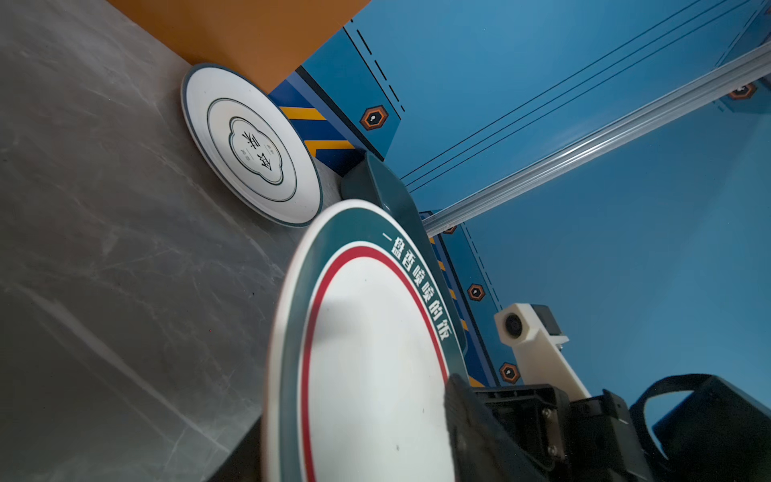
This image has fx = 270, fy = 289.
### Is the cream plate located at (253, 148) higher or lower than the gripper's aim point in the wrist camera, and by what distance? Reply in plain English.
The cream plate located at (253, 148) is 3.5 centimeters up.

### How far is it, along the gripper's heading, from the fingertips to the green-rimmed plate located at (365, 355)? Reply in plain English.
I'd say 2.9 centimeters.

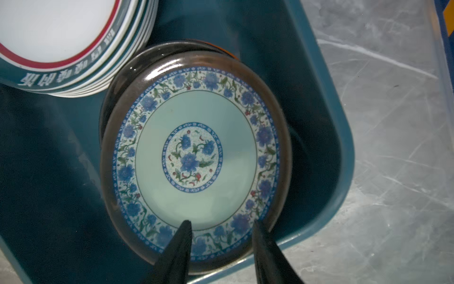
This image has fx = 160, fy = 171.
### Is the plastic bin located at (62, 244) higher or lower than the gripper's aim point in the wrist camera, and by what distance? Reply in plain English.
The plastic bin located at (62, 244) is 5.3 centimeters down.

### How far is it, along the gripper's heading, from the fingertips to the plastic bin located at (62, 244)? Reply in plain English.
I'd say 2.3 centimeters.

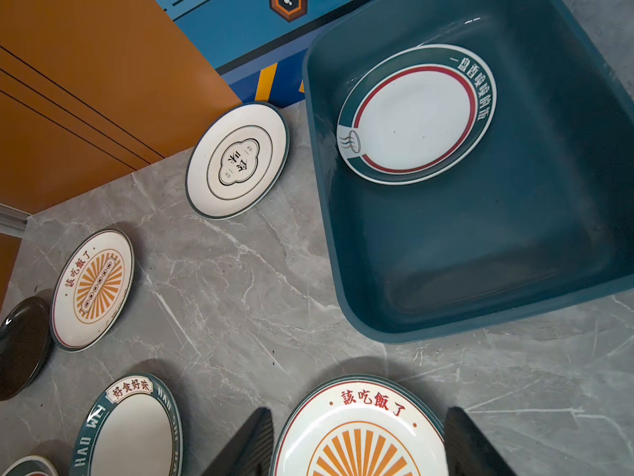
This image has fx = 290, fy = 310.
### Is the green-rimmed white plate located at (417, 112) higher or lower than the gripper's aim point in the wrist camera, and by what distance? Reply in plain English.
The green-rimmed white plate located at (417, 112) is 7.5 centimeters up.

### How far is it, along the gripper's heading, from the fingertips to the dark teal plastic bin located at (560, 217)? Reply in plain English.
I'd say 19.3 centimeters.

